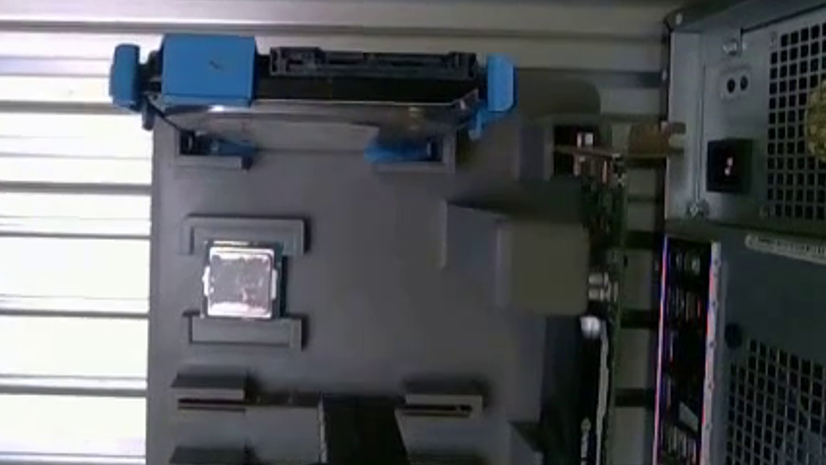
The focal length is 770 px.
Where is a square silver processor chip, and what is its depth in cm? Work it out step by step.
Position in the image: (243, 275)
Edges: (203, 281), (276, 281)
Size in the image = 276 - 203 = 73 px
Actual size ≈ 3.5 cm
Depth = focal length · actual size / size in the image = 770 · 3.5 / 73 = 36.9 cm
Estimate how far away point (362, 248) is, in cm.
37.2
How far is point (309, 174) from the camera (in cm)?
37.1
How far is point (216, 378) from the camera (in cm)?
36.6
